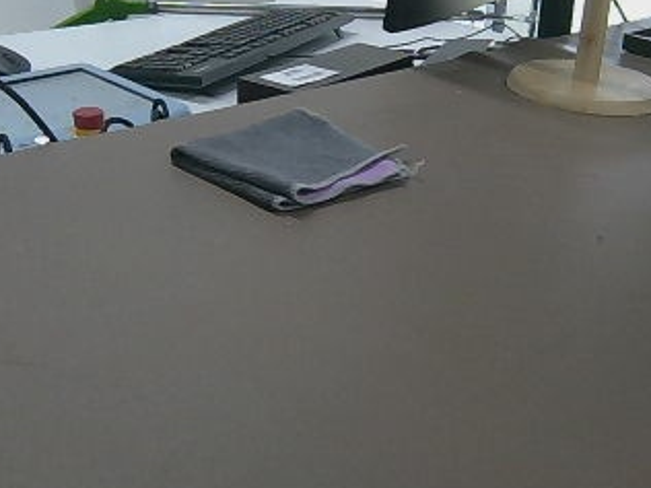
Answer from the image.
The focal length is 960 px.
Compute the norm of the vector from point [316, 361] to point [421, 169].
Options: 156 millimetres | 268 millimetres

268 millimetres

Point [38, 349] further away than point [458, 134]?
Options: Yes | No

No

How far is point [328, 112] from where the picture was taken?
Options: 801 millimetres | 488 millimetres

801 millimetres

How much distance separates the camera from point [316, 361]?
Options: 62 millimetres | 120 millimetres | 233 millimetres | 453 millimetres

453 millimetres

Could you estimate how far point [17, 9] is from the camera?
Options: 2112 millimetres | 1159 millimetres

2112 millimetres

Is it point [299, 71] or point [421, 169] that's farther from the camera?
Options: point [299, 71] | point [421, 169]

point [299, 71]

I need the actual distance from point [328, 112] to point [458, 134], not the on-screen one.
Options: 524 millimetres | 1129 millimetres | 113 millimetres | 244 millimetres

113 millimetres

